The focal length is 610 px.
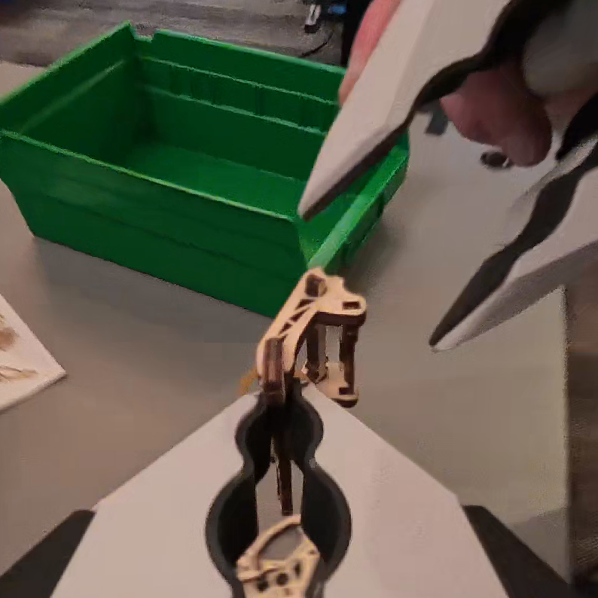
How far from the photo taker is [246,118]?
0.634 m

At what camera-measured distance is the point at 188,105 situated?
656mm

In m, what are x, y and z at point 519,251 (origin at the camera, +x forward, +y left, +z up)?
(0.154, -0.052, 0.009)

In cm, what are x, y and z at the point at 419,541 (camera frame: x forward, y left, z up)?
(8.3, -1.8, -3.5)

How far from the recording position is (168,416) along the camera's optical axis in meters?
0.418

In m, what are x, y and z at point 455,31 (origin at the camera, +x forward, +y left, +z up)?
(0.154, -0.034, 0.055)

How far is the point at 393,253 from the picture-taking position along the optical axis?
56.4cm

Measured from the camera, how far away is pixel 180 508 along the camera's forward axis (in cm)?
8.9

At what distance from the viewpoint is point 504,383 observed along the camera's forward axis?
0.447 metres

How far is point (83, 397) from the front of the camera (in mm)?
429

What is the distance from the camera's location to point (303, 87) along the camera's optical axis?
60.1 cm

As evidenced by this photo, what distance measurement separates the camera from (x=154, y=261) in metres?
0.516
